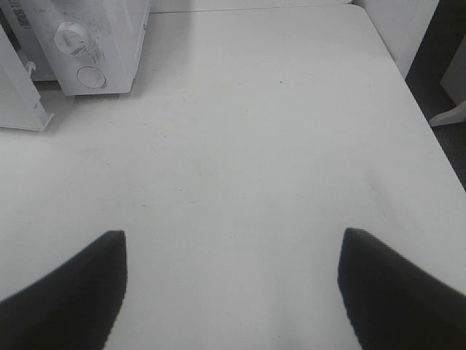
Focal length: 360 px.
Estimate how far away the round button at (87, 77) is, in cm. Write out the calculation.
Physical size ≈ 3.6 cm
Edge pixels: (77, 77), (105, 77)
Apparent size = 105 − 77 = 28 px
Distance from the camera = focal length × physical size ÷ apparent size = 360 × 3.6 ÷ 28 = 46.3 cm
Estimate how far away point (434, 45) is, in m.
1.69
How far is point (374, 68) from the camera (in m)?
0.56
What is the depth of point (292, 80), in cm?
54.9
